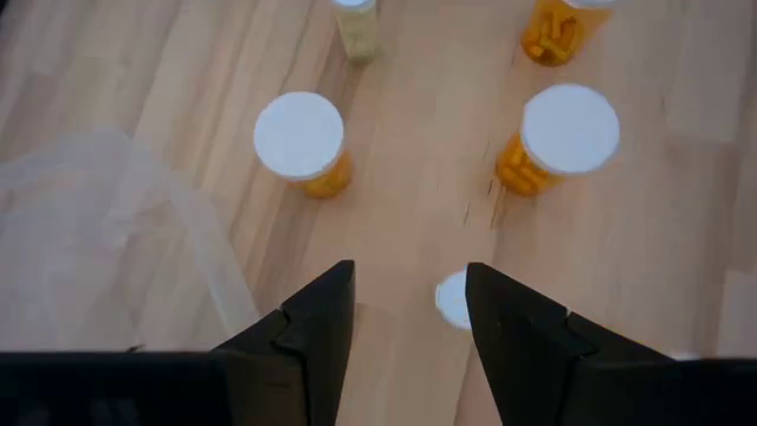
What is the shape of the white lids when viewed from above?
Round

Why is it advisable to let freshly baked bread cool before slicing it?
Cooling allows the crumb to set, so the bread slices cleanly rather than becoming gummy.

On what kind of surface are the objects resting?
A light wooden surface

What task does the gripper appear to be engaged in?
Possibly picking up or sorting bottles

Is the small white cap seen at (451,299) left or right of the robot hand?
Right

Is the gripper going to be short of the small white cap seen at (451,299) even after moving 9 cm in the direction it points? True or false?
False

